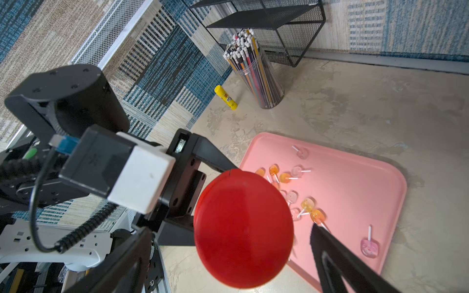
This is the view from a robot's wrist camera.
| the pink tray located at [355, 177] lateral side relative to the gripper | right |
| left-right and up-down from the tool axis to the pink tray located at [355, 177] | 9 inches to the right, 4 inches down |
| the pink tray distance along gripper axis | 7 inches |
